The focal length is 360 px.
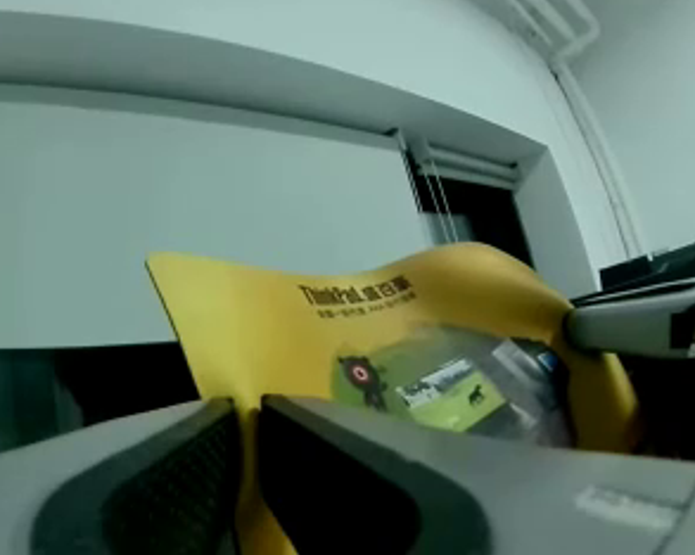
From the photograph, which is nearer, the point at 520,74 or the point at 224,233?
the point at 224,233

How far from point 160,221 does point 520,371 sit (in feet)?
1.89

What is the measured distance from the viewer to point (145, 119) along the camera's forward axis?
0.58m

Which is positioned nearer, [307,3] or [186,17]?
[186,17]

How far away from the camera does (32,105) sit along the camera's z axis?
43.6 cm

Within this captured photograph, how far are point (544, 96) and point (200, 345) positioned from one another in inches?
91.75

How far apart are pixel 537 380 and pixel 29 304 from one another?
0.62m

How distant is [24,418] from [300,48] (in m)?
0.81

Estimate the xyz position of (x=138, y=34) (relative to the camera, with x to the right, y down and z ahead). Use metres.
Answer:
(-0.349, -0.438, 0.472)

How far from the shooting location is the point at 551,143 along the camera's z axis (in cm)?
158.6

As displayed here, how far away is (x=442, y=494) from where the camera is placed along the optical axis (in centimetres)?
6.9

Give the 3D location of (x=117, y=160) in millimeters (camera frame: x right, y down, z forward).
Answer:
(-409, -212, 533)

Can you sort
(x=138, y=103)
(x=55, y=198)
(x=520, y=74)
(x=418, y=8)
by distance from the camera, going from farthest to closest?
(x=520, y=74), (x=418, y=8), (x=138, y=103), (x=55, y=198)

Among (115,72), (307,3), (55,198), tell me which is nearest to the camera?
(55,198)

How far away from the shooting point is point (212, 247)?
0.62 meters

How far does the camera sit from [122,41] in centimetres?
46.9

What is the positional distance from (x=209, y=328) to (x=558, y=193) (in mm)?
1740

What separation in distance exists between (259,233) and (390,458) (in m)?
0.65

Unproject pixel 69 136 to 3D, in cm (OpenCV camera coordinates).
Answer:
(-48.8, -25.2, 47.9)

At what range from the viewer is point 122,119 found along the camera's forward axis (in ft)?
1.80

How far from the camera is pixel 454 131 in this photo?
1176mm

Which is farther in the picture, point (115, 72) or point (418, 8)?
point (418, 8)

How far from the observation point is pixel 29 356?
0.591 ft
